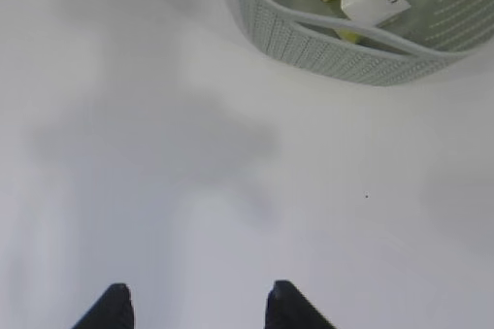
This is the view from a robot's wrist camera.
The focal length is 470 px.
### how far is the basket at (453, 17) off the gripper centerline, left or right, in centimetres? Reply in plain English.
Lining my fingers up with the basket at (453, 17) takes a sideways move of 16.9 cm to the right.

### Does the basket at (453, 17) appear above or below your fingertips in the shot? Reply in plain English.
The basket at (453, 17) appears above the fingertips in the shot.

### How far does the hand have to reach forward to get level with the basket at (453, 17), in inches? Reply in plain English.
Projected onto the approach axis, the distance from the fingertips to the basket at (453, 17) comes to 8.8 in.

